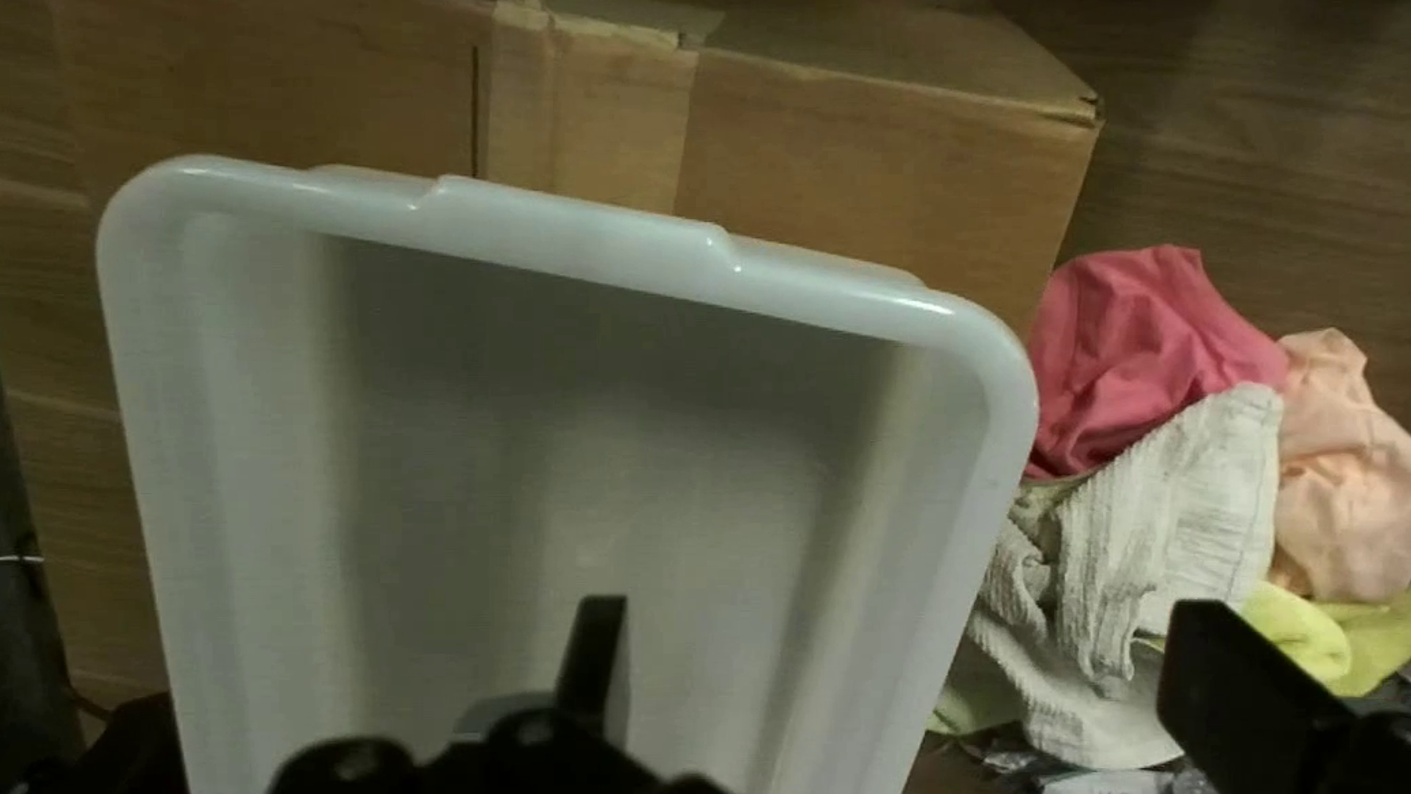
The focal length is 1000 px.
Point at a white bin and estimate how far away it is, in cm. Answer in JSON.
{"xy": [591, 247], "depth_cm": 26.4}
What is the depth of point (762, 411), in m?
0.383
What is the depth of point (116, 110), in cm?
35.8
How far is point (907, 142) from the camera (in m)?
0.331
